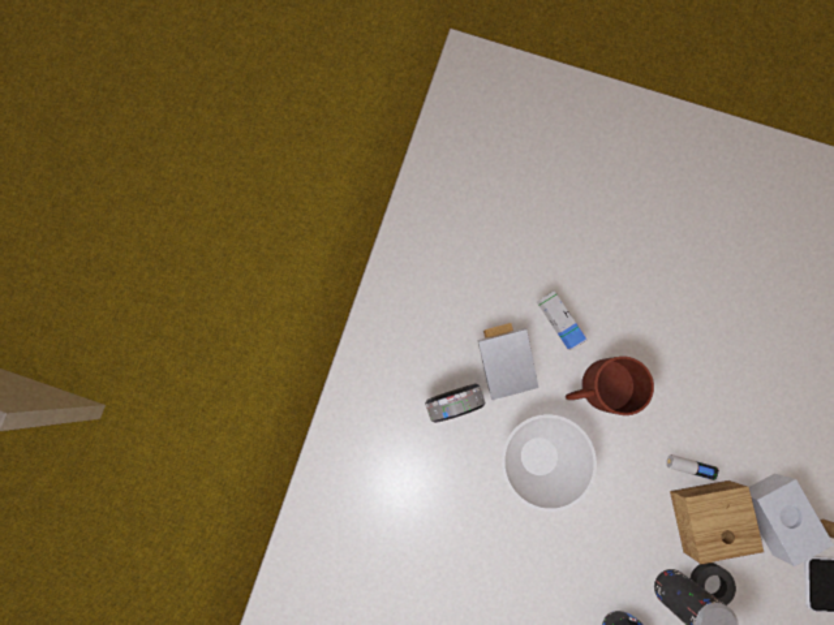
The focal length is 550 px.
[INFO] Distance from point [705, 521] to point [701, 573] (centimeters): 9
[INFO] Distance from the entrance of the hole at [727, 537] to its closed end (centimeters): 2
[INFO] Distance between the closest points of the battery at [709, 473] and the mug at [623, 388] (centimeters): 9
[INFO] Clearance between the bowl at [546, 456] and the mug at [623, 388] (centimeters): 3
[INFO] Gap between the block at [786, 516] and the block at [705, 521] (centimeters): 1
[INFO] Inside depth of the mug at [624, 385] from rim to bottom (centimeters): 7
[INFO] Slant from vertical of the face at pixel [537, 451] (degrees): 90
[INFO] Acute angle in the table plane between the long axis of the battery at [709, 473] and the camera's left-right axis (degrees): 15
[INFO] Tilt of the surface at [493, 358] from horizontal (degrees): 20
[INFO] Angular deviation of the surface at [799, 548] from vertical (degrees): 90
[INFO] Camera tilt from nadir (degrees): 7
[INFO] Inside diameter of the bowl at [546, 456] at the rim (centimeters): 12
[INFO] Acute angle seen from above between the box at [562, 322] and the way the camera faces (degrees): 30
